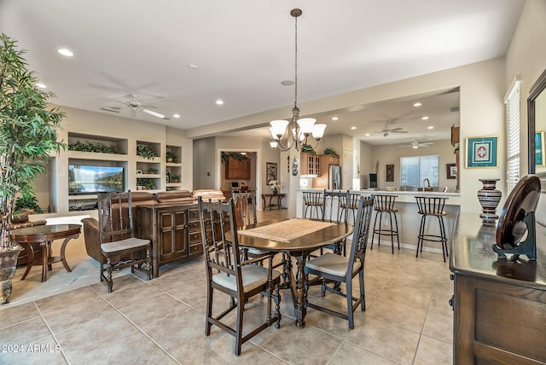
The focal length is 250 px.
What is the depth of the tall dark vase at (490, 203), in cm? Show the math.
Endpoints: (489, 178), (489, 222)
Real size ≈ 37.5 cm
Size in pixels = 222 - 178 = 44 px
Depth = focal length · real size / size in pixels = 250 · 37.5 / 44 = 213.1 cm
